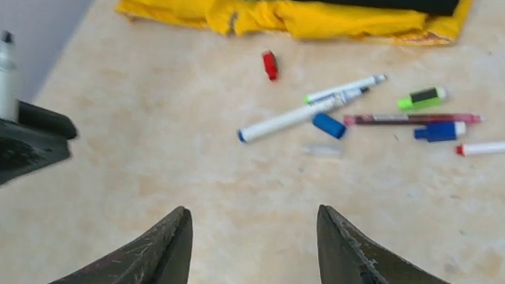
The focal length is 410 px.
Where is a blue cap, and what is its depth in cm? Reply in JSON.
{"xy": [324, 120], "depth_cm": 38.3}
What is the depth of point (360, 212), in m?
0.347
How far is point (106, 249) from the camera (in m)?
0.455
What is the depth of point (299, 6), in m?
0.427
